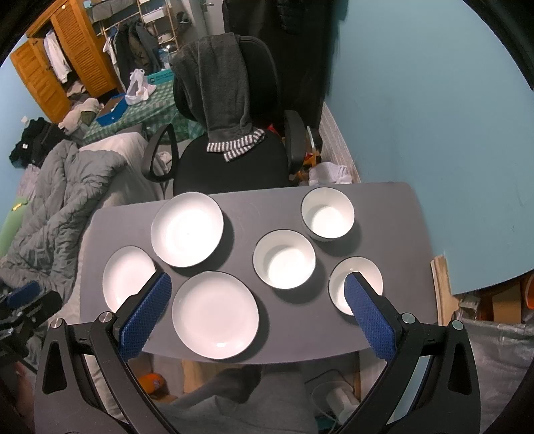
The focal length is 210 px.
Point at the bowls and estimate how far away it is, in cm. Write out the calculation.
Position in the image: (284, 264)
Endpoints: (252, 259), (315, 259)
Size in pixels = 315 - 252 = 63 px
True size ≈ 11.5 cm
Depth = focal length × true size / size in pixels = 210 × 11.5 / 63 = 38.3 cm
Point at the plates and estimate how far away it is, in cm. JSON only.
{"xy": [215, 314], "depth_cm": 35.1}
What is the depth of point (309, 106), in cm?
101.4
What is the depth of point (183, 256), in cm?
38.4
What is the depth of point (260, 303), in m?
0.358
